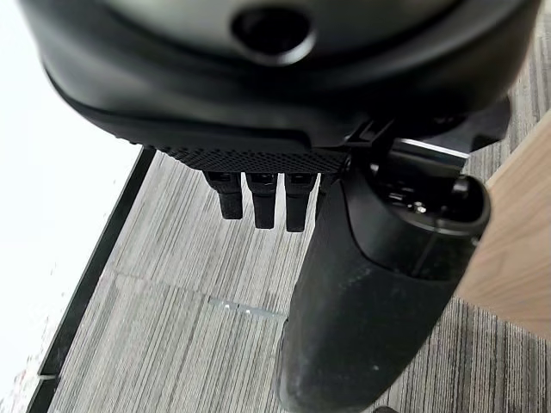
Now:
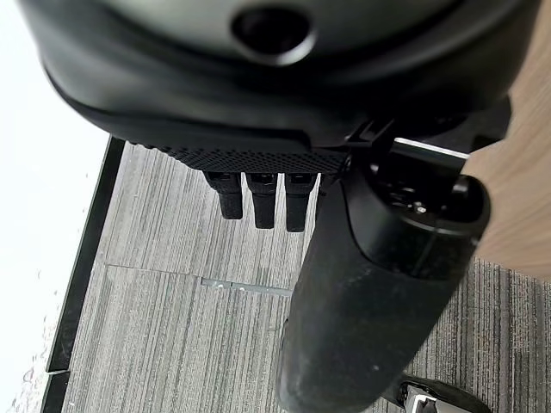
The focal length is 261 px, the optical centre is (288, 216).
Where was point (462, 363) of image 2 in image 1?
[458, 410]
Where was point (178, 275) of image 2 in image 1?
[186, 291]
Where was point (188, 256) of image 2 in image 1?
[198, 274]
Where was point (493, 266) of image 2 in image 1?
[491, 316]
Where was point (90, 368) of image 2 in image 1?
[82, 377]
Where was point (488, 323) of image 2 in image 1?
[484, 372]
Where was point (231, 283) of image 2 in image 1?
[237, 305]
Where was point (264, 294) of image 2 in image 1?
[269, 319]
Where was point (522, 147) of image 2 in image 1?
[528, 217]
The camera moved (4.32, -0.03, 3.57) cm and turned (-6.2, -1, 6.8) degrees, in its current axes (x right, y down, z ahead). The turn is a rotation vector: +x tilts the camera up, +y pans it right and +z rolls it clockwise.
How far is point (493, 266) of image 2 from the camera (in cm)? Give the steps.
Match in image 1: (491, 316)
Lens distortion: small
Corrected for the turn = (491, 316) rotated by (6.2, 1, -6.8) degrees = (501, 262)
Disparity in x = 501 - 493 = 8 px, too small to triangulate
Estimated depth ≈ 44.5 cm
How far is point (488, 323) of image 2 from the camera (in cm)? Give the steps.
Match in image 1: (484, 372)
Lens distortion: small
Corrected for the turn = (484, 372) rotated by (6.2, 1, -6.8) degrees = (496, 315)
Disparity in x = 496 - 488 = 8 px, too small to triangulate
Estimated depth ≈ 43.0 cm
